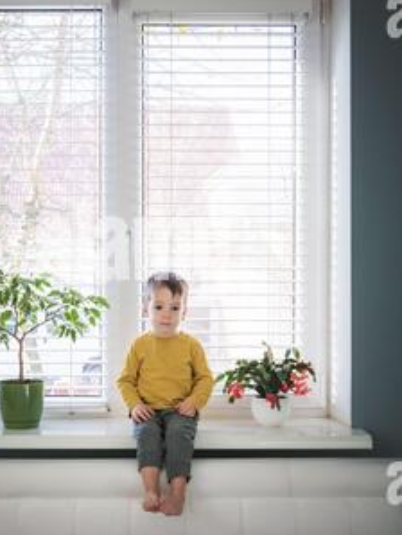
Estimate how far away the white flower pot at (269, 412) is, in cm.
256.1
